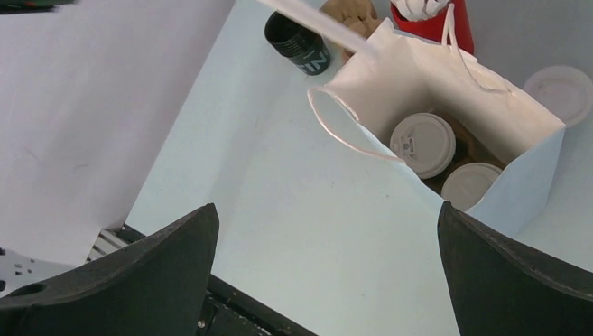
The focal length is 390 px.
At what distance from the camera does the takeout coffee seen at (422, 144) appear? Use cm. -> Roughly 51.6 cm from the viewpoint.
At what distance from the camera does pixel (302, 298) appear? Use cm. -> Roughly 65.4 cm from the viewpoint.
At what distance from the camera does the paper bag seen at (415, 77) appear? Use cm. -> Roughly 49.9 cm from the viewpoint.
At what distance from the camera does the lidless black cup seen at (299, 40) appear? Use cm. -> Roughly 69.0 cm from the viewpoint.
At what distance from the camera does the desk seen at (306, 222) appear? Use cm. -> Roughly 69.7 cm from the viewpoint.
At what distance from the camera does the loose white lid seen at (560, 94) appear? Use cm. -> Roughly 53.3 cm from the viewpoint.
